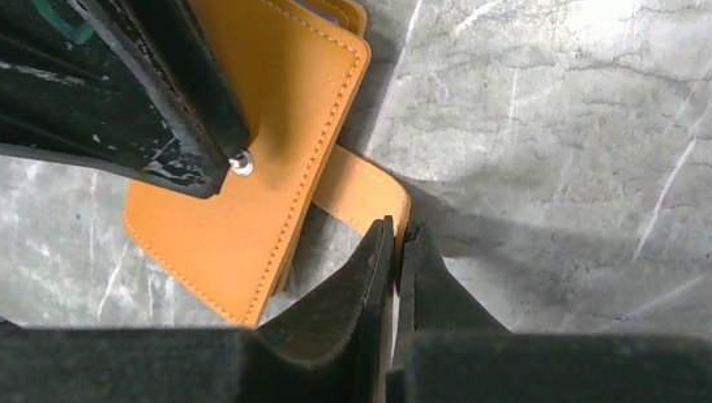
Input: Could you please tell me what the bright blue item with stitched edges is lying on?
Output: The item with stitched edges is orange rather than blue, and it is lying on a grey, marbled-looking surface.
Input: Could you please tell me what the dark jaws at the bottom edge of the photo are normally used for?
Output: Gripping and holding objects
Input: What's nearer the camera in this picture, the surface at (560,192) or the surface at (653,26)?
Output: surface at (653,26)
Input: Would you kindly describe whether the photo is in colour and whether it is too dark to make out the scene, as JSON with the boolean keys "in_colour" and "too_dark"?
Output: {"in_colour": true, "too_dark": false}
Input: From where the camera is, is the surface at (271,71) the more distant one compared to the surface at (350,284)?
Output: Yes
